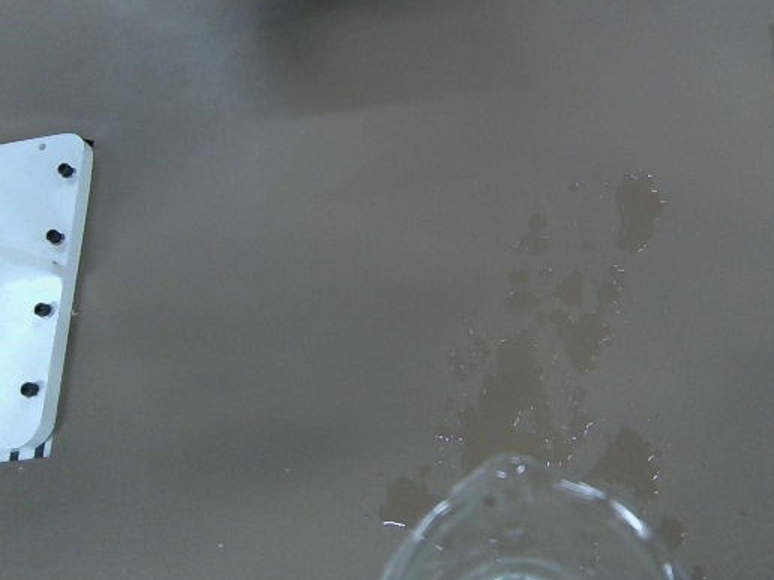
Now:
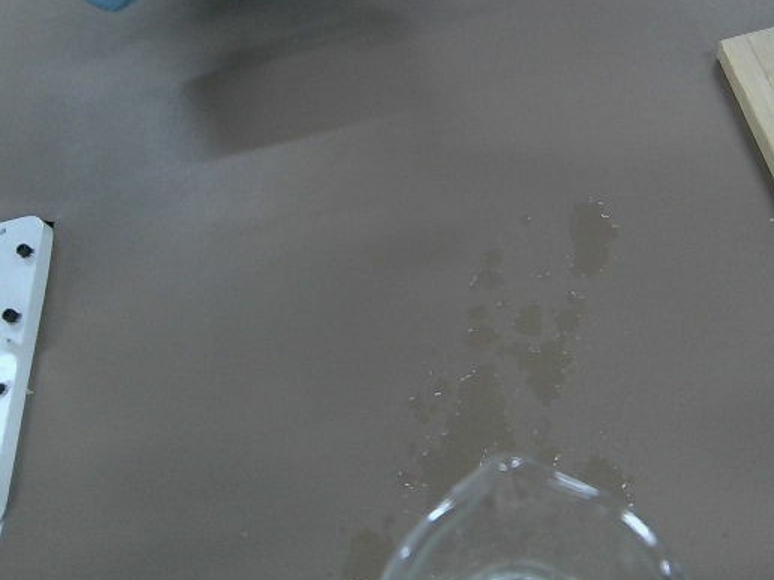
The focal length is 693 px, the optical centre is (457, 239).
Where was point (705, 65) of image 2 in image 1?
[770, 39]
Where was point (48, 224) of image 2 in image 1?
[88, 143]
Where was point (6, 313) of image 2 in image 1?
[50, 234]
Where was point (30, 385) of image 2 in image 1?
[75, 307]
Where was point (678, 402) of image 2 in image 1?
[709, 384]
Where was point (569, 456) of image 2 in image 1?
[600, 426]
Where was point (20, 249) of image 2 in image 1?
[61, 168]
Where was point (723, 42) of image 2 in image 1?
out of view
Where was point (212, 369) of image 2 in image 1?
[255, 308]
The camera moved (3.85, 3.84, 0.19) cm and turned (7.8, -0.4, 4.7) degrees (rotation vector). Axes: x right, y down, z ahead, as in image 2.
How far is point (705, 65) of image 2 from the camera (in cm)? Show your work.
Same point in image 1: (770, 39)
Lens distortion: small
With the camera's turn undone = (770, 39) rotated by (-7.8, 0.4, -4.7) degrees = (753, 113)
Disparity in x = 753 - 705 = 48 px
Pixels from centre = 753 - 457 = 296 px
Depth = (focal length * move right - pixels from centre * move ahead) / disparity = (693 * 3.85 - 296 * 0.19) / 48 = (2668.05 - 56.24) / 48 = 2611.81 / 48 = 54.4 cm
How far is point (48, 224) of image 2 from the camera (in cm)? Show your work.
Same point in image 1: (88, 143)
Lens distortion: small
With the camera's turn undone = (88, 143) rotated by (-7.8, 0.4, -4.7) degrees = (94, 268)
Disparity in x = 94 - 48 = 46 px
Pixels from centre = 94 - 457 = -363 px
Depth = (focal length * move right - pixels from centre * move ahead) / disparity = (693 * 3.85 - (-363) * 0.19) / 46 = (2668.05 - (-68.97)) / 46 = 2737.02 / 46 = 59.5 cm
